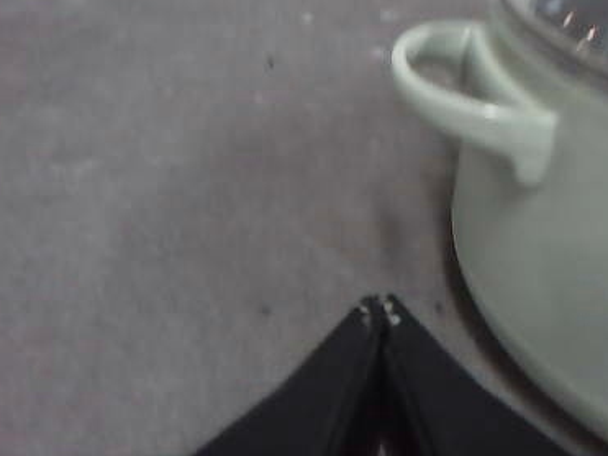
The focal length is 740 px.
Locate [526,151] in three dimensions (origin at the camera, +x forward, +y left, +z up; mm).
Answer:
(209, -64, 22)

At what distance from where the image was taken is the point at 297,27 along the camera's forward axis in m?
0.56

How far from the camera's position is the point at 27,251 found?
36.3cm

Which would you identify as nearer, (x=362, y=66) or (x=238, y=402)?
(x=238, y=402)

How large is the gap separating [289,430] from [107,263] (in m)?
0.28

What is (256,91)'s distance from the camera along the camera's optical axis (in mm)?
482

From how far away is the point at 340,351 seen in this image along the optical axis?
0.11m

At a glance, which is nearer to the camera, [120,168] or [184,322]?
[184,322]

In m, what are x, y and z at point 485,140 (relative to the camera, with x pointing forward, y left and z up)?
(0.211, -0.053, 0.025)

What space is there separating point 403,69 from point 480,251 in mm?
77

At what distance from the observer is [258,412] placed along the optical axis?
0.305 ft

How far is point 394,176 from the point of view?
399 millimetres

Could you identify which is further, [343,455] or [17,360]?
[17,360]

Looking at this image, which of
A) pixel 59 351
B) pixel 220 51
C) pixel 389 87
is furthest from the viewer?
pixel 220 51

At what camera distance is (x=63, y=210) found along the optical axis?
0.39 meters

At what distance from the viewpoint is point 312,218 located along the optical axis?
1.224 feet

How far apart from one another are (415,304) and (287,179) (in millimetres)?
114

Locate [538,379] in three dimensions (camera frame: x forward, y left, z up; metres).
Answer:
(0.253, -0.080, -0.052)

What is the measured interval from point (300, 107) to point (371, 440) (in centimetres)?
36.4

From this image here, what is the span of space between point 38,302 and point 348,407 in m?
0.27

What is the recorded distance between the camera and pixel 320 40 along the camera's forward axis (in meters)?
0.54

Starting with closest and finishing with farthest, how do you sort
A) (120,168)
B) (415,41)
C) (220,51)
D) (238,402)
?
1. (415,41)
2. (238,402)
3. (120,168)
4. (220,51)

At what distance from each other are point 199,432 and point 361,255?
11.3 centimetres
